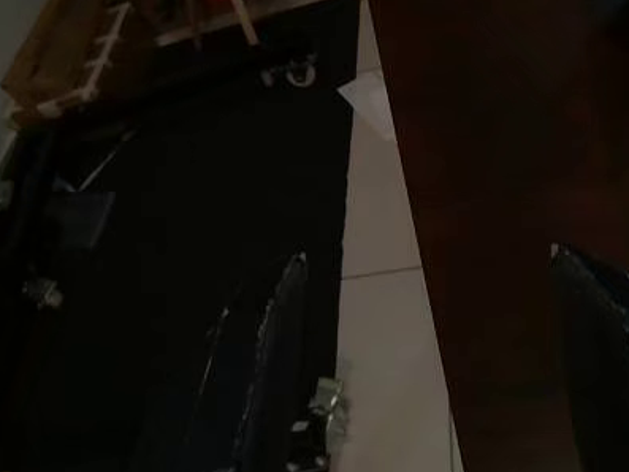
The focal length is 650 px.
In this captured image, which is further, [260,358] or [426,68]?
[426,68]

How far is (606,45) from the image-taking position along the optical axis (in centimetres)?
30.4

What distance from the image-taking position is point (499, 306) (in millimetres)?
250

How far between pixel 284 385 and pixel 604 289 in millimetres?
46

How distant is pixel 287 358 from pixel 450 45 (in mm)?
294

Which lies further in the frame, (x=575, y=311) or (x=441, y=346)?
(x=441, y=346)

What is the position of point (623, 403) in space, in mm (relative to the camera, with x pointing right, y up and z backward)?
(38, -21, -78)

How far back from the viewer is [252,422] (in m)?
0.074

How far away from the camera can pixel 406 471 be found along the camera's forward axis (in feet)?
2.733

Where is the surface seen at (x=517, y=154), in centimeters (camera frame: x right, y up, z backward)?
(9.4, 3.8, -28.8)

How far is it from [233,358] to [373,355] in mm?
862

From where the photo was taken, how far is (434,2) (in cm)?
37.3

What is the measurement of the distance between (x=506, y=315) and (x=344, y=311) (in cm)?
73.0

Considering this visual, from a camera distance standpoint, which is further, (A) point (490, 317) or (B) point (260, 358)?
(A) point (490, 317)

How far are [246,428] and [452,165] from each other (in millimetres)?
244

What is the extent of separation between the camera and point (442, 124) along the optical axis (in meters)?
0.316

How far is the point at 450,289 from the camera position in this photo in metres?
0.263

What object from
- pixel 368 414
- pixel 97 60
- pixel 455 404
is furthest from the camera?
pixel 97 60

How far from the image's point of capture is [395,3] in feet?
1.269

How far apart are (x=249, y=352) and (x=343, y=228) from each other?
97.1cm

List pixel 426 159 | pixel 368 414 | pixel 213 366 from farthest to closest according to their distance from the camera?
pixel 368 414, pixel 426 159, pixel 213 366

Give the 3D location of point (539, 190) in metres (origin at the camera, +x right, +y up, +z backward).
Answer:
(0.098, 0.020, -0.272)

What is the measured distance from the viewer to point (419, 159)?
0.309 metres
